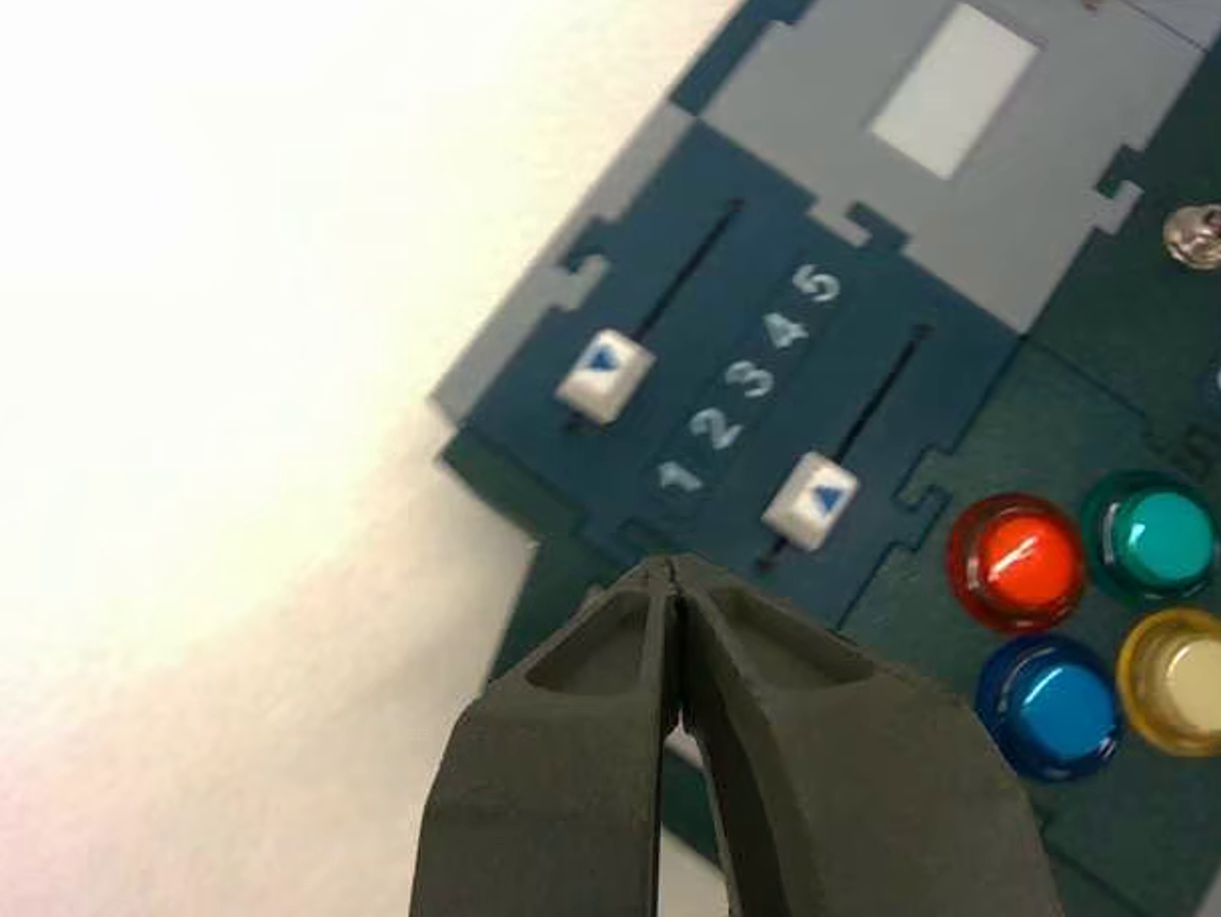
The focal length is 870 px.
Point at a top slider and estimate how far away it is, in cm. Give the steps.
Position in the image: (603, 375)
Edge pixels: (579, 412), (631, 341)
Span in pixels = √((631 - 579)² + (412 - 341)²) = 88 px
True span ≈ 2.0 cm
Depth = focal length · true span / span in pixels = 870 · 2.0 / 88 = 19.8 cm
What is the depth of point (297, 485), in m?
0.29
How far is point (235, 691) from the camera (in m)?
0.28
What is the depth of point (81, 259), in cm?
30.1
